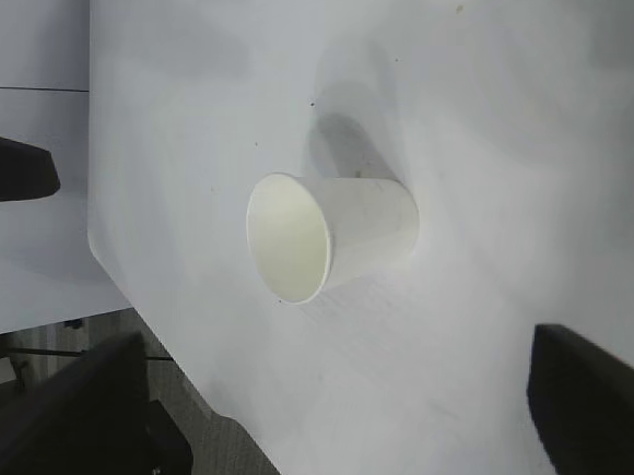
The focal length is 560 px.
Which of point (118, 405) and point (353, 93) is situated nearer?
point (118, 405)

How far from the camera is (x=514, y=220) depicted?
0.28m

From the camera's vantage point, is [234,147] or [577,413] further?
[234,147]

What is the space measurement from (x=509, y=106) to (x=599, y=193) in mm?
60

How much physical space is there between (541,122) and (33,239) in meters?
0.78

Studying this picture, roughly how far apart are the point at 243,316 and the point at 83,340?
11.499 feet

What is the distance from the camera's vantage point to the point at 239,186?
0.48 m

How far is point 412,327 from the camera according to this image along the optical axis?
1.110ft

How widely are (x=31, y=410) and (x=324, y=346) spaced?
33.1 centimetres

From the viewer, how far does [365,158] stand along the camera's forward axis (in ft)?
1.16

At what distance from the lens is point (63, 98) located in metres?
0.77

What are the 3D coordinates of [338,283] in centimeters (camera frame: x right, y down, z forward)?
(1.1, 2.4, 29.3)

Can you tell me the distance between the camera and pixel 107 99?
70.1 centimetres

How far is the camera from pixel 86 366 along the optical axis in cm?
10.2

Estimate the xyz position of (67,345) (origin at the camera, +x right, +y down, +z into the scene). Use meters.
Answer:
(-1.667, 0.722, 3.828)

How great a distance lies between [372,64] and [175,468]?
0.45 metres

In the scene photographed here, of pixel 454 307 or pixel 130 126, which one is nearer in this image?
pixel 454 307

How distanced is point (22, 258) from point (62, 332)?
3.27 metres

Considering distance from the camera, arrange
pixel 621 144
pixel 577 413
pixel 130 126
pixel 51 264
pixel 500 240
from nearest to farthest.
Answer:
pixel 577 413
pixel 621 144
pixel 500 240
pixel 130 126
pixel 51 264

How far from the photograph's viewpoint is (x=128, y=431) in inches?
4.41

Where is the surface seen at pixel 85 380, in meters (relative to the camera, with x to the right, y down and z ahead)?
(-0.039, 0.024, 0.096)

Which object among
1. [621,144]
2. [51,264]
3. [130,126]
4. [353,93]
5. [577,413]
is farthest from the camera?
[51,264]

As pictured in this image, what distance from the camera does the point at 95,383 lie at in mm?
98
